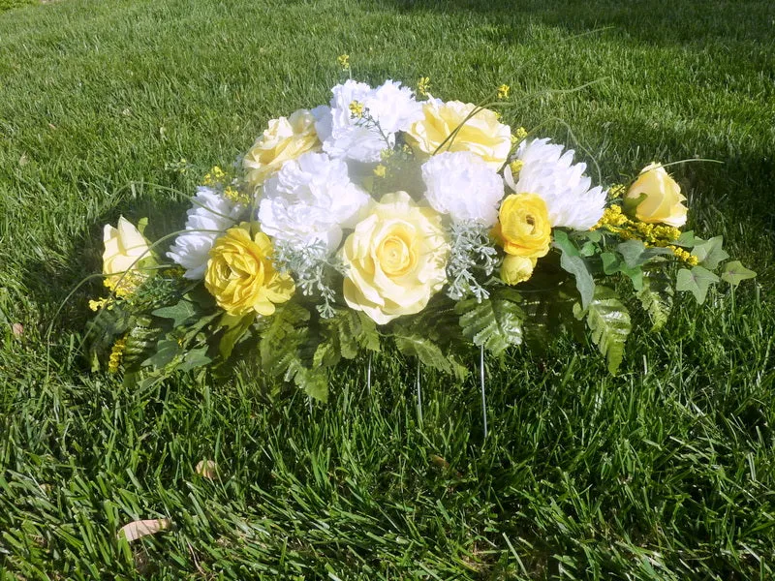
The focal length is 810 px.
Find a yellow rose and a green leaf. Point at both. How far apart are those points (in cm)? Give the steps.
Yellow rose: pixel (394, 259), depth ≈ 78.5 cm
Green leaf: pixel (607, 325), depth ≈ 85.8 cm
Offset in the image plane ≈ 23.8 cm
Depth offset = 85.8 − 78.5 = 7.3 cm
Total distance = √(offset in the image plane² + depth offset²) = √(23.8² + 7.3²) = 24.9 cm
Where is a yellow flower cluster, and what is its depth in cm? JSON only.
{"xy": [643, 231], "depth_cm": 89.3}
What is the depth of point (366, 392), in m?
0.952
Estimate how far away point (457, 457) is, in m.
0.865
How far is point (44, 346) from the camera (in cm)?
106.3
